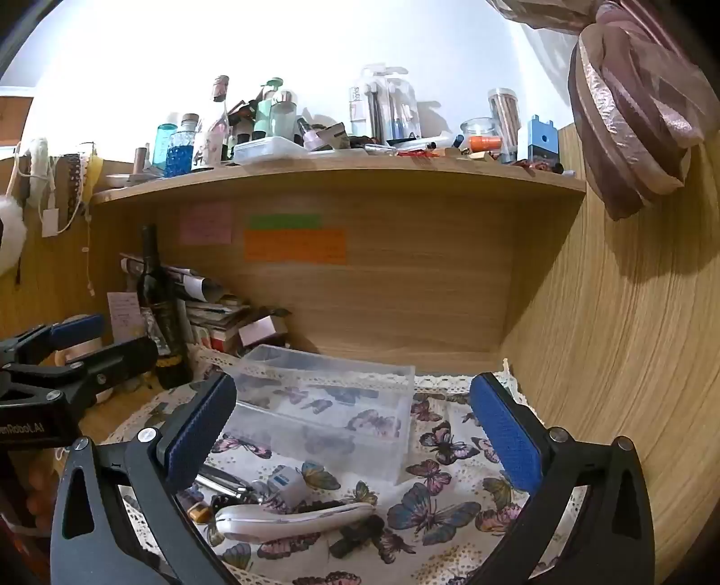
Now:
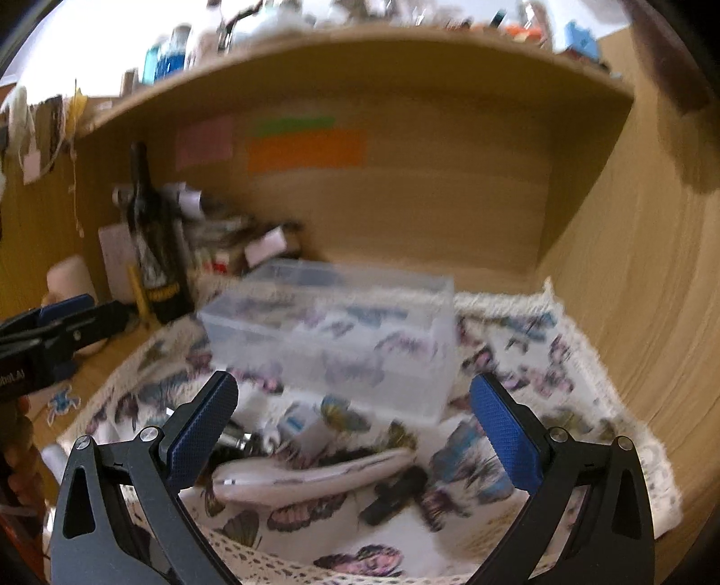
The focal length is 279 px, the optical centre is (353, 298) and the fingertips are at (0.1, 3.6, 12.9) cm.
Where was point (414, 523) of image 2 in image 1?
[371, 557]
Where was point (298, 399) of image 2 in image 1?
[283, 463]
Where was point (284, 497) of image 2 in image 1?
[271, 533]
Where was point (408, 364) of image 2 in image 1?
[375, 437]
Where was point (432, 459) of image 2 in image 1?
[388, 512]
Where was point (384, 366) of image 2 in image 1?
[355, 439]
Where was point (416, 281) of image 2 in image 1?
[385, 368]
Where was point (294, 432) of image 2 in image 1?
[280, 486]
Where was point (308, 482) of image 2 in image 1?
[290, 522]
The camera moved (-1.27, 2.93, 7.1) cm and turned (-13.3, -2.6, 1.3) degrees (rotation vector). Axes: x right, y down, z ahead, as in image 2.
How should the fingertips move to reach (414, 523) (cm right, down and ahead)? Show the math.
Match in image 1: (371, 557)
Lens distortion: too large to triangulate
Depth ~ 14.5 cm
Right of the camera ~ 4.3 cm
Down from the camera ~ 15.8 cm
Offset = (right, down, depth) - fingertips = (4.3, 15.8, 14.5) - (0.1, 3.6, 12.9) = (4.2, 12.2, 1.6) cm
Between the fingers? no
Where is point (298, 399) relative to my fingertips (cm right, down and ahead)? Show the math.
Match in image 1: (283, 463)
Lens distortion: too large to triangulate
Depth ~ 25.5 cm
Right of the camera ~ -5.3 cm
Down from the camera ~ 9.8 cm
Offset = (right, down, depth) - fingertips = (-5.3, 9.8, 25.5) - (0.1, 3.6, 12.9) = (-5.4, 6.2, 12.6) cm
Between the fingers? no
